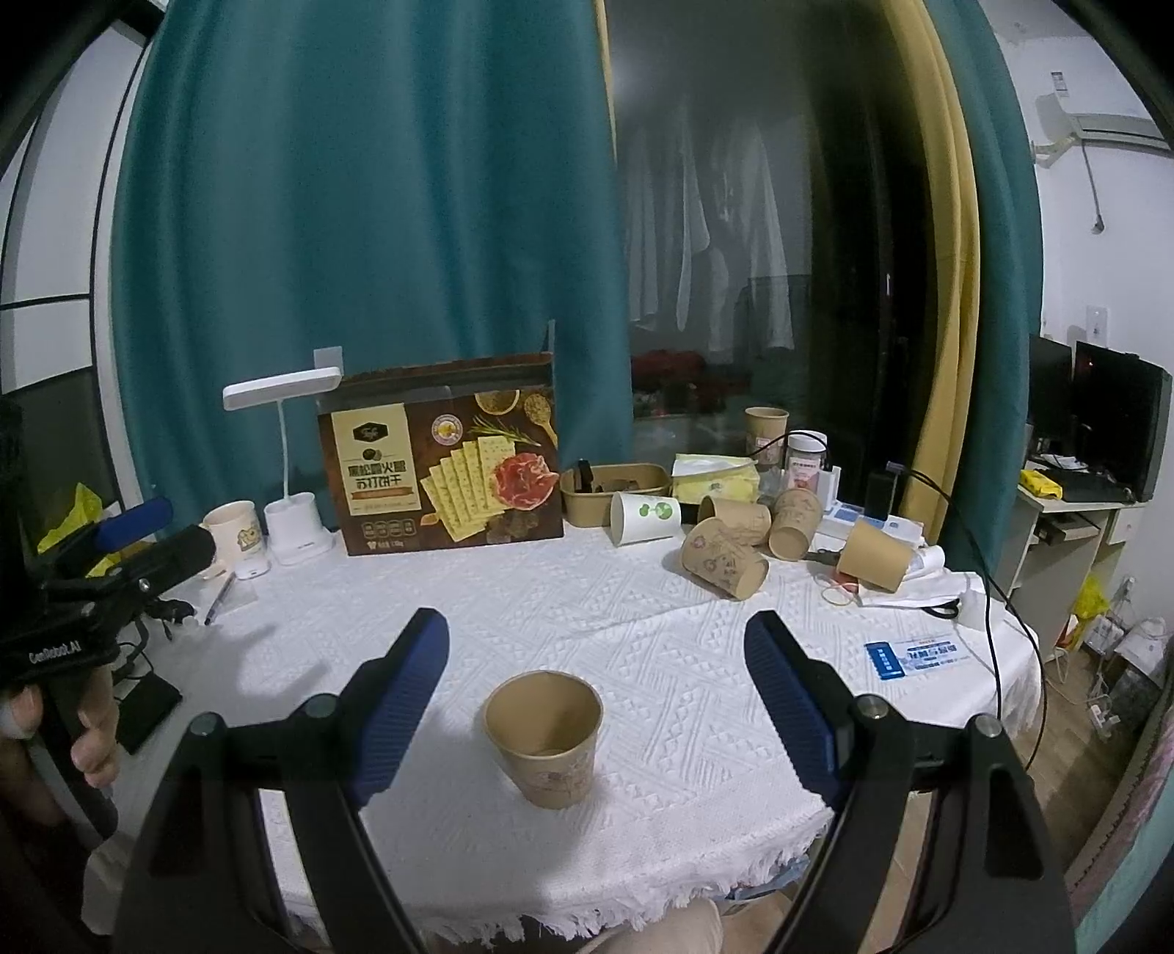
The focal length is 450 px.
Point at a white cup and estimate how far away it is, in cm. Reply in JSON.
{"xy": [646, 518], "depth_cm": 58.3}
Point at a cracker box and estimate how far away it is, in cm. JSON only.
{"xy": [448, 463], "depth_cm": 57.3}
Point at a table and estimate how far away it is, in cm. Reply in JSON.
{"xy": [661, 867], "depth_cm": 20.7}
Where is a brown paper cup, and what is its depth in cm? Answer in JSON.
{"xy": [545, 736], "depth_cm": 28.5}
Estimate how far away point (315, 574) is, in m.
0.54
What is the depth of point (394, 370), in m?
0.52
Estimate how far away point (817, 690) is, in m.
0.08
